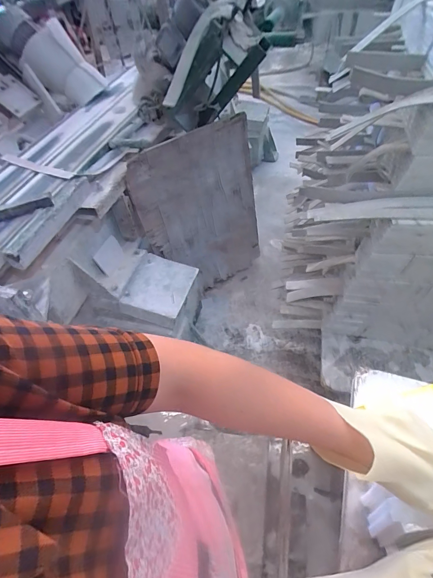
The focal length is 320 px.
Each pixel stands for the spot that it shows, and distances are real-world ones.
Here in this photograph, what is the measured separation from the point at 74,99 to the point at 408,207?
5.088ft

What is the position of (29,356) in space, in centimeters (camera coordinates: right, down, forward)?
(-11.5, 4.2, 19.9)

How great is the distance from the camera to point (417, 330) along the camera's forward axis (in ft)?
3.520

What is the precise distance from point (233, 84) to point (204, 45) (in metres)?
0.195

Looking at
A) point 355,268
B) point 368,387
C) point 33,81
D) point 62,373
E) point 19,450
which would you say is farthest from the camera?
point 33,81

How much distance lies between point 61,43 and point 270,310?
139.7cm

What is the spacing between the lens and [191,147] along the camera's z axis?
1254 mm

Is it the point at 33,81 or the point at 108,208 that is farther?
the point at 33,81

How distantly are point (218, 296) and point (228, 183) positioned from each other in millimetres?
567

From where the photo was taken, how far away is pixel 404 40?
94.8 cm

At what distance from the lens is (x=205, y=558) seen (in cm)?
30.6

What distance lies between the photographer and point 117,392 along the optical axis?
23.3cm

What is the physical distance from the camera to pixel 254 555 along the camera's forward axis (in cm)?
96.1

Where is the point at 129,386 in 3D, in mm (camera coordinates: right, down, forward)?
(-65, 74, 244)

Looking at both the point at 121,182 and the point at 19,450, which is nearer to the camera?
the point at 19,450

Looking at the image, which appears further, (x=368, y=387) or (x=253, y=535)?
(x=253, y=535)

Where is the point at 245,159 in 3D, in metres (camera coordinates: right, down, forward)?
(0.129, -0.580, 1.453)

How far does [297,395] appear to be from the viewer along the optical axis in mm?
295

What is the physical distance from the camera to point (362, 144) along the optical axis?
106.5 centimetres

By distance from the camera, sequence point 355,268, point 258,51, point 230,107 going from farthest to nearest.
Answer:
point 230,107, point 258,51, point 355,268

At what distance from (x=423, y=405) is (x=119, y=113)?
4.987 ft

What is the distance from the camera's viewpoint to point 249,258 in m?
1.773

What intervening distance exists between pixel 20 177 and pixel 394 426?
1.311 meters
